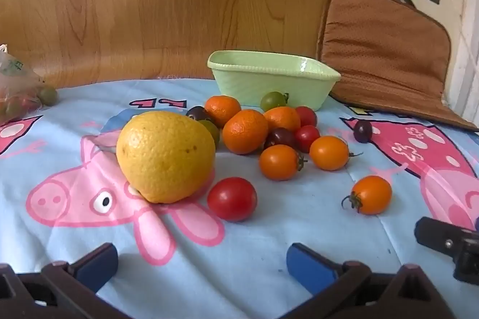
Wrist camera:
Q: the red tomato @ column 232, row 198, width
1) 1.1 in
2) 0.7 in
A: 1
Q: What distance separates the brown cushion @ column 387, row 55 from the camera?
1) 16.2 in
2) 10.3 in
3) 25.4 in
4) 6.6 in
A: 1
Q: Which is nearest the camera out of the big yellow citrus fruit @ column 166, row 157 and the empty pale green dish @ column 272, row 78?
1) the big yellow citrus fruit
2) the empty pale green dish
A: 1
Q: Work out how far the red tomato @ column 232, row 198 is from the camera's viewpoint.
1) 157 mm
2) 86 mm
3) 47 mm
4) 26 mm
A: 1
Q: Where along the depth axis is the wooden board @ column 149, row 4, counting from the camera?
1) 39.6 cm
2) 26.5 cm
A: 1
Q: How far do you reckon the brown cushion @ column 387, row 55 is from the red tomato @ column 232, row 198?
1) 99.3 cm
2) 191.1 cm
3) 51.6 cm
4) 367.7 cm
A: 3
